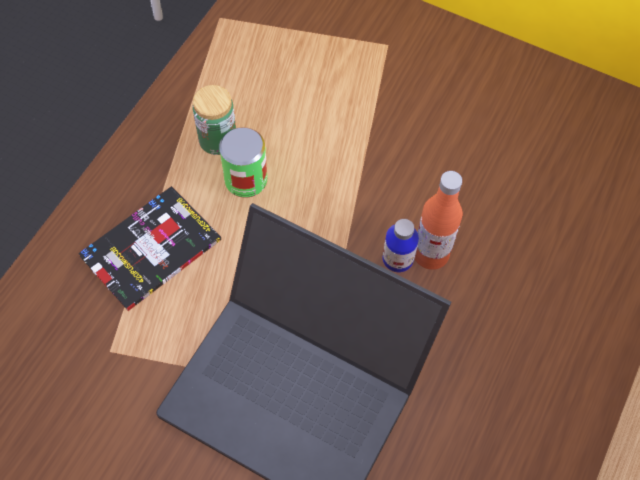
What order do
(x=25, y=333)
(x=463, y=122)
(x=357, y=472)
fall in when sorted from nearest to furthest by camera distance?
(x=357, y=472) < (x=25, y=333) < (x=463, y=122)

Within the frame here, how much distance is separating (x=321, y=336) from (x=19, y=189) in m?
1.47

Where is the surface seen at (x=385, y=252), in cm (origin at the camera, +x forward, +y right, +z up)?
(141.4, 10.5, -2.0)

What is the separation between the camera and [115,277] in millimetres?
1416

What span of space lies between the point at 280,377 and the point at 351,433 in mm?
137

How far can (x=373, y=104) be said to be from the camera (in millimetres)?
1596

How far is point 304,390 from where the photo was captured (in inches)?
52.42

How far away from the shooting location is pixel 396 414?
1316mm

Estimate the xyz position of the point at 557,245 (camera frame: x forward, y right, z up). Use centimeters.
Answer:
(146.7, 39.6, -0.9)

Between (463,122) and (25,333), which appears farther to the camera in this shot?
(463,122)

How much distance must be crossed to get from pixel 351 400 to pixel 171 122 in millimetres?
603

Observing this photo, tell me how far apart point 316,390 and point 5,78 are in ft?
5.93

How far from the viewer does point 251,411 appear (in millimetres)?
1315

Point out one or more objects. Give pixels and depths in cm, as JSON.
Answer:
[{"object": "bottle", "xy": [439, 223], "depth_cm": 131.5}, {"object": "jar", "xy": [213, 116], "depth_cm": 143.8}]

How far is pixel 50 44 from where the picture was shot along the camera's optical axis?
2.75 metres

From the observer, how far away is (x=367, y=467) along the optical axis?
1279mm

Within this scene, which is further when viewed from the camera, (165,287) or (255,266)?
(165,287)

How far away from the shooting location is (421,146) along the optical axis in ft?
5.11
